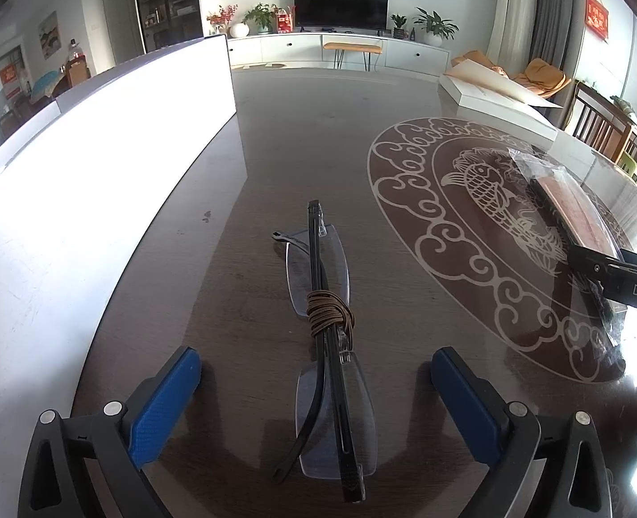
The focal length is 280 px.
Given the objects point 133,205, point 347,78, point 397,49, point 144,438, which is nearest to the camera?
point 144,438

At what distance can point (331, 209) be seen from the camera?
0.606 ft

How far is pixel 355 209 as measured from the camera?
0.185m

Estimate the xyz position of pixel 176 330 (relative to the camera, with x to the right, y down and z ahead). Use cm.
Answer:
(-7.6, 3.8, 13.0)

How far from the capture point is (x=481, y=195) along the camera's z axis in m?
0.202

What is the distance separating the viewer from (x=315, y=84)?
0.377 m

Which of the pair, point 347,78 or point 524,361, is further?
point 347,78

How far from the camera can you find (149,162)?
16.2cm

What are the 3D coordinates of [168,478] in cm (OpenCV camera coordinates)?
(-6.9, 10.0, 8.1)

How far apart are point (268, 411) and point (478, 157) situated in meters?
0.296

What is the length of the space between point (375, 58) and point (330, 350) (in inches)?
105.15

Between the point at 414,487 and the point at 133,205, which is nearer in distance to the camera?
the point at 414,487

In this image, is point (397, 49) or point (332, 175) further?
point (397, 49)

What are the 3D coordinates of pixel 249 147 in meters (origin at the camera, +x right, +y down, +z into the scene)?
(-0.066, -0.108, 0.242)

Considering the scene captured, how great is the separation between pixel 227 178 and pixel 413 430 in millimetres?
215

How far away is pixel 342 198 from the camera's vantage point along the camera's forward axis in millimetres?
193

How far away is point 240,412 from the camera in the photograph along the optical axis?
10.6 cm

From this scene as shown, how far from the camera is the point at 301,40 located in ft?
6.310

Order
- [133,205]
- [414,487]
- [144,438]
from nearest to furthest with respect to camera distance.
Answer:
[144,438]
[414,487]
[133,205]

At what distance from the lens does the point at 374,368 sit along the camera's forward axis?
12.0 cm

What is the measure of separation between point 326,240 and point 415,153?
5.72 inches

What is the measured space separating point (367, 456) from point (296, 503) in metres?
0.037

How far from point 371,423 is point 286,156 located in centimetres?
21.3
